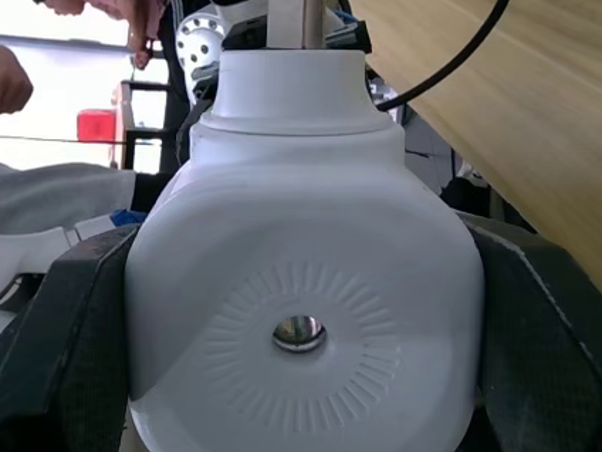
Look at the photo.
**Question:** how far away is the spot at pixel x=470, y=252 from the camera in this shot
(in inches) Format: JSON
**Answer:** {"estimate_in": 3.4}

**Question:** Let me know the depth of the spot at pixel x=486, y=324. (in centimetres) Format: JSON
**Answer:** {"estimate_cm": 8.9}

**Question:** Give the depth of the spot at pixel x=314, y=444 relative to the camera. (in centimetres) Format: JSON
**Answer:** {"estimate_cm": 9.3}

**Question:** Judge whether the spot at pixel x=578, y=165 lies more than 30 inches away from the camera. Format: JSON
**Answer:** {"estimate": false}

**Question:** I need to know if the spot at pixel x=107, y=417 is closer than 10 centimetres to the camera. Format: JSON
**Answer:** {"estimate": true}

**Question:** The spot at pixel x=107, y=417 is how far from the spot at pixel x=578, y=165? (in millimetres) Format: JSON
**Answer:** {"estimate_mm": 351}

